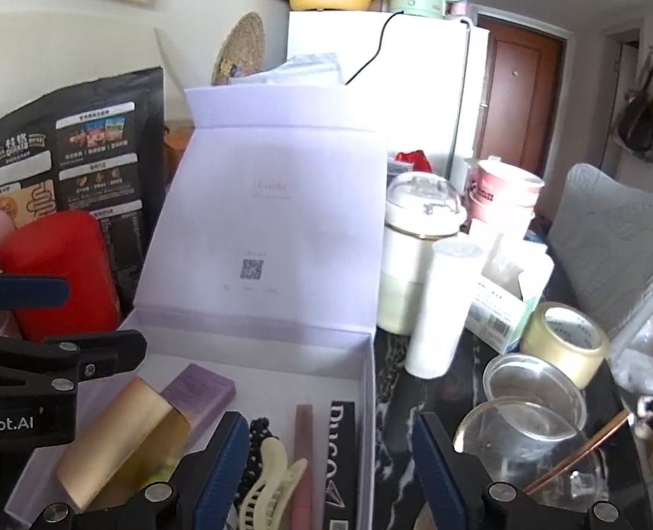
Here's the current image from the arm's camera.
- pixel (448, 99) z distance from camera (millimeters): 832
- true distance pixel (190, 472) to pixel (93, 126) (millimeters): 357
- pixel (402, 294) or pixel (529, 99) farther away: pixel (529, 99)
- pixel (121, 142) distance from viewpoint (millimeters): 314
- depth to pixel (93, 126) (millimeters): 301
- depth reading for pixel (512, 379) (millimeters): 287
- camera range to pixel (190, 472) (millimeters): 79
